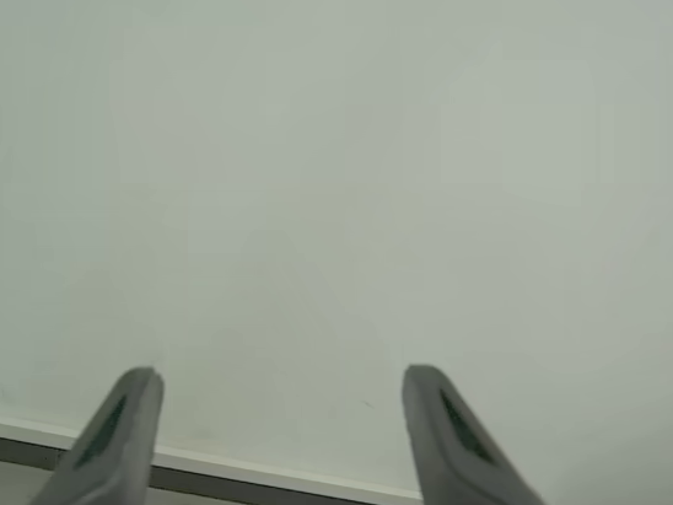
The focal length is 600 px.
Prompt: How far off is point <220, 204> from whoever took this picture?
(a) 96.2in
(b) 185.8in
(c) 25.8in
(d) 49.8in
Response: (c)

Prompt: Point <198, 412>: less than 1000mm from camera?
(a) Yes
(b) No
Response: (a)

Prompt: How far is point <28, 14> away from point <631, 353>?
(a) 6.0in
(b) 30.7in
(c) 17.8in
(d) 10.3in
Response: (b)

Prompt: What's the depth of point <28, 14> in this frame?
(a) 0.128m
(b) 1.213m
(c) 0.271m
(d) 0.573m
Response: (d)

